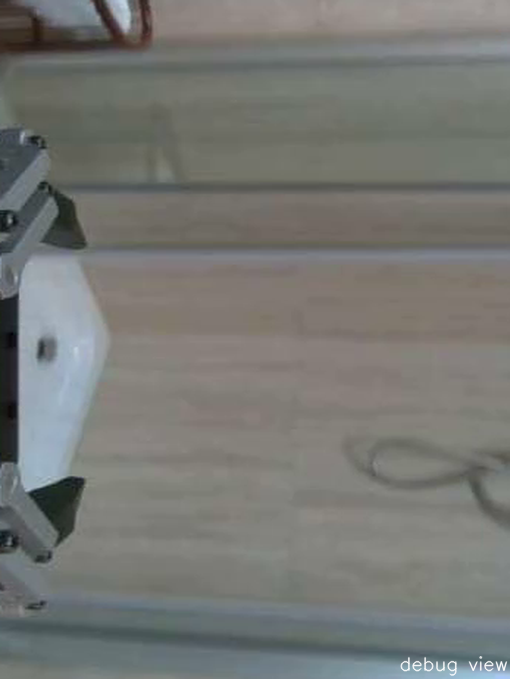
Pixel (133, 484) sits 123.2 cm from the camera.
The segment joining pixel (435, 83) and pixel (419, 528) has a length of 95.5 cm.
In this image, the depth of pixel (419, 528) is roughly 116.9 cm.
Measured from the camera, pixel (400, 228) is 61.1 cm away.
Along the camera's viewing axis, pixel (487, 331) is 141.8 cm out.
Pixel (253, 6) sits 79.8 cm from the camera.
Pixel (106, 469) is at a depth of 125.7 cm.
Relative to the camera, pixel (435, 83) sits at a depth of 79.7 cm.
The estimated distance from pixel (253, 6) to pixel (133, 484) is 105.0 cm.
